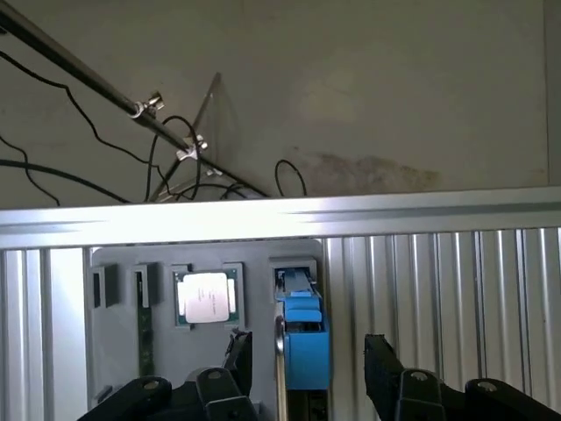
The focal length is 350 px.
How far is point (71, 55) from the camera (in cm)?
34.1
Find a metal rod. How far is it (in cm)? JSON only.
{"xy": [14, 22], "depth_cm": 27.2}
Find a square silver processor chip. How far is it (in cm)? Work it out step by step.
Location: (203, 302)
Edge pixels: (178, 299), (228, 296)
Apparent span = √((228 − 178)² + (299 − 296)²) = 50 px
Real span ≈ 4.3 cm
Depth = focal length × real span / apparent span = 350 × 4.3 / 50 = 30.1 cm
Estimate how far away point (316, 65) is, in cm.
118.6
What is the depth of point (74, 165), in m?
1.167
